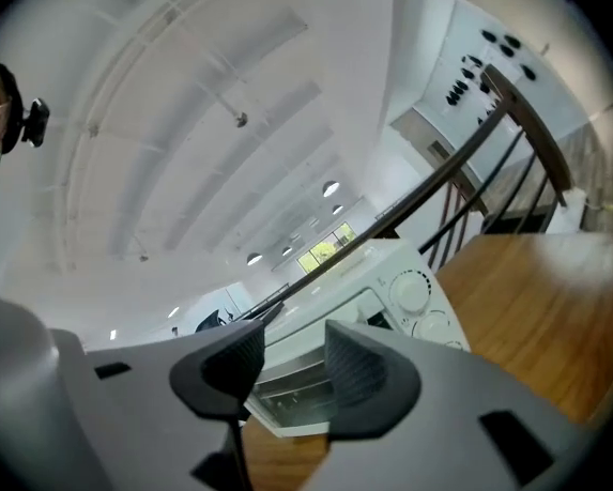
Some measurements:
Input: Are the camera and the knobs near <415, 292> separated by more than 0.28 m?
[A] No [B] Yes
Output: A
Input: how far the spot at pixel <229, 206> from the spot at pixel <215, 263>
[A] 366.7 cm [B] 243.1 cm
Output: B
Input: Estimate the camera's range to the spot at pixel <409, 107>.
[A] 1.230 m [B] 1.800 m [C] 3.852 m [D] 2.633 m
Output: D
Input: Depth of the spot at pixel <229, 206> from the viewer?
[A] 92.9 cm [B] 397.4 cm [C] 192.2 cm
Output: B
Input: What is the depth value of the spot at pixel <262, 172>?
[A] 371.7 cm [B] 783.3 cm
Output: A
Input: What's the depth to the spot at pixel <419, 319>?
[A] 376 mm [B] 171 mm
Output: B
